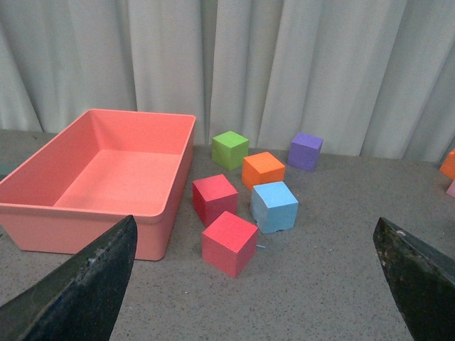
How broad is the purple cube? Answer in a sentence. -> That'd be about 6.4 cm.
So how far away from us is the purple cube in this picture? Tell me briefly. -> 63.0 cm from the camera.
